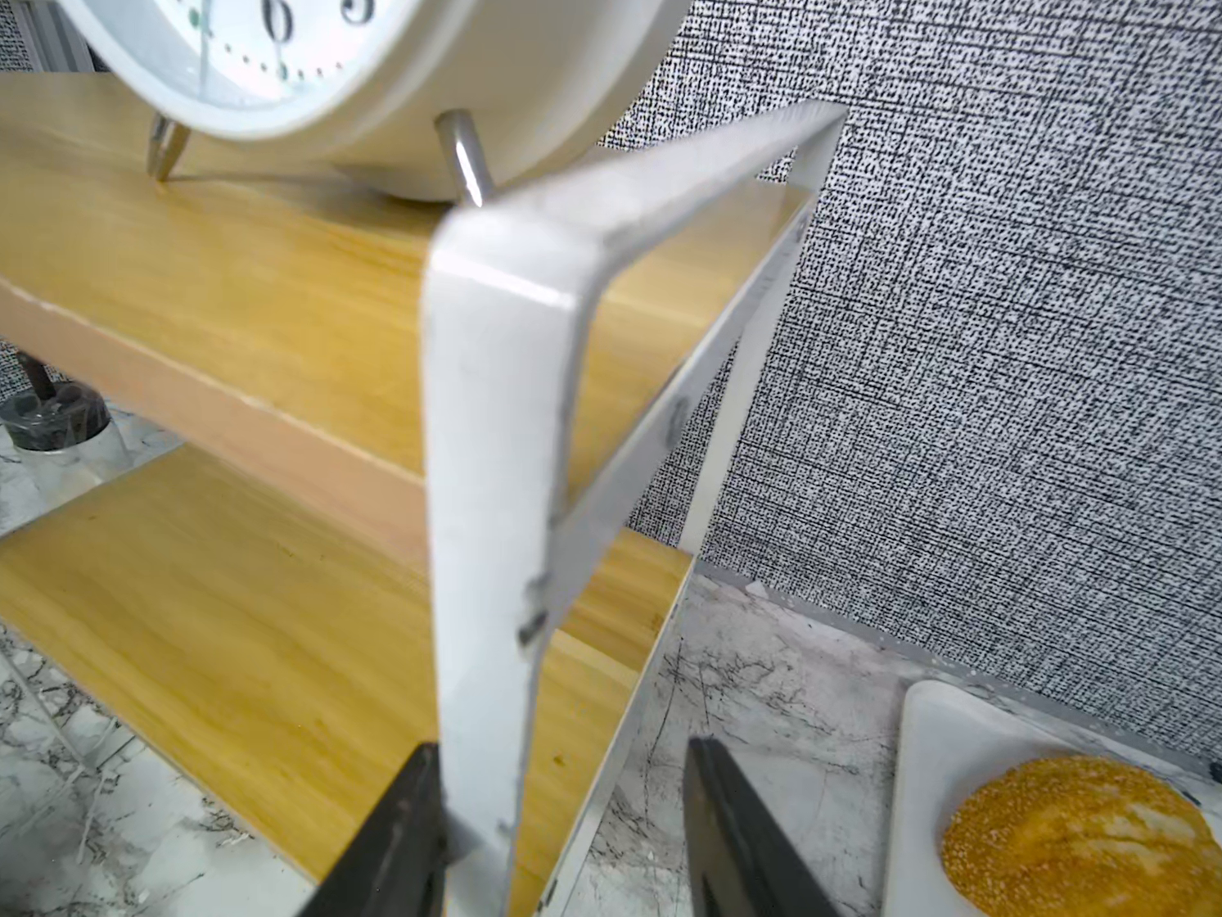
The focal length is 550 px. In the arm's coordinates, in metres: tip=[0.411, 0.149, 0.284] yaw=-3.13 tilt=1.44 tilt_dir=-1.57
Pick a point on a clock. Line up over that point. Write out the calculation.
Clock: pixel (357, 82)
Where the gripper would land: (573, 778)
Error right in the image ≈ -0.041 m
Error up in the image ≈ 0.041 m
Image right, in the arm's axes = (cos(yaw), sin(yaw)) = (cos(-3.13), sin(-3.13)) = (-1.000, -0.012)
Image up, in the arm's axes = (-sin(yaw), cos(yaw)) = (0.012, -1.000)
Move = error right * image right + error up * image up = -0.041 * (-1.000, -0.012) + 0.041 * (0.012, -1.000) = (0.041, -0.041) m
Goal = tip + move = (0.411, 0.149) + (0.041, -0.041) = (0.452, 0.108) m
Distance to move = sqrt(0.041^2 + (-0.041)^2) = 0.058 m
Lined up before moving (within 0.02 m)? 0.058 >= 0.02, so no
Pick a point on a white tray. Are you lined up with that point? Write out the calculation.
White tray: pixel (962, 740)
Where the gripper would land: (573, 778)
Error right in the image ≈ 0.311 m
Error up in the image ≈ 0.182 m
Image right, in the arm's axes = (cos(yaw), sin(yaw)) = (cos(-3.13), sin(-3.13)) = (-1.000, -0.012)
Image up, in the arm's axes = (-sin(yaw), cos(yaw)) = (0.012, -1.000)
Move = error right * image right + error up * image up = 0.311 * (-1.000, -0.012) + 0.182 * (0.012, -1.000) = (-0.309, -0.186) m
Goal = tip + move = (0.411, 0.149) + (-0.309, -0.186) = (0.102, -0.037) m
Distance to move = sqrt((-0.309)^2 + (-0.186)^2) = 0.361 m
Lined up (within 0.02 m)? 0.361 >= 0.02, so no
